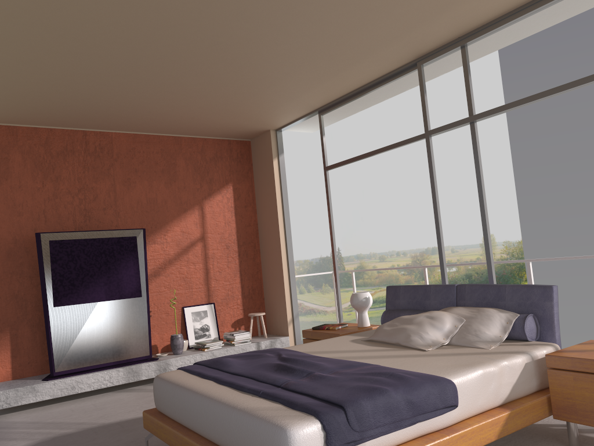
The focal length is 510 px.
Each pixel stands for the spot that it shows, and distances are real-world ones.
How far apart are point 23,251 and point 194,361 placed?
234 cm

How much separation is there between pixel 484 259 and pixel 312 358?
2137cm

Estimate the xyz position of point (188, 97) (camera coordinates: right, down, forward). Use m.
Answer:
(-1.19, -1.37, 5.62)

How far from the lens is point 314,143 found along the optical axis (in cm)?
2435

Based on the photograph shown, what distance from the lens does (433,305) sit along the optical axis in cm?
448

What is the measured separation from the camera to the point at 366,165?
24.1 m

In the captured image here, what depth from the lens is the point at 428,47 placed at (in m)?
4.85

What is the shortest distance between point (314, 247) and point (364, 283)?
2840mm

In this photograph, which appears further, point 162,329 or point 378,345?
point 162,329

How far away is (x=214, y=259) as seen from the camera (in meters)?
7.18

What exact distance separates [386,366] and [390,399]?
2.26 ft

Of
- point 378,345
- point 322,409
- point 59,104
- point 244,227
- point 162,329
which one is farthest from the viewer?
point 244,227

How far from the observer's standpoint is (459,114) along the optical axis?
23.8 metres

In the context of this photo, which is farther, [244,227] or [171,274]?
[244,227]

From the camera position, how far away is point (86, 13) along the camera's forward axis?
3.66 metres

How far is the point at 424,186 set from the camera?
77.9 feet

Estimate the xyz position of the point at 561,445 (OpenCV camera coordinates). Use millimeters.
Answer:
(1622, 1365, 3157)

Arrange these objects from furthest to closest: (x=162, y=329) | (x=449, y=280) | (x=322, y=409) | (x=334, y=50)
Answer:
1. (x=449, y=280)
2. (x=162, y=329)
3. (x=334, y=50)
4. (x=322, y=409)

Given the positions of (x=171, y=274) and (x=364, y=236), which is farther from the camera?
(x=364, y=236)

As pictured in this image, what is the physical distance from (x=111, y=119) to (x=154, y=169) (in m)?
0.95

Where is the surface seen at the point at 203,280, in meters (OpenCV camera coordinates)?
(-1.28, 0.79, 7.06)

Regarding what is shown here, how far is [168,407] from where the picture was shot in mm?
3380

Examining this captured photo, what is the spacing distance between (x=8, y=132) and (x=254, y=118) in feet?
9.44
